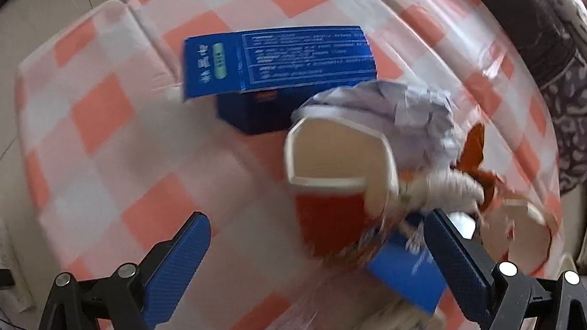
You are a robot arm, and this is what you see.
For this image, determine the depth of the blue box at [261, 74]. I need it in m. Digits only.
0.18
The blue box at [261, 74] — how wide is it in reality? I need it in m. Digits only.
0.08
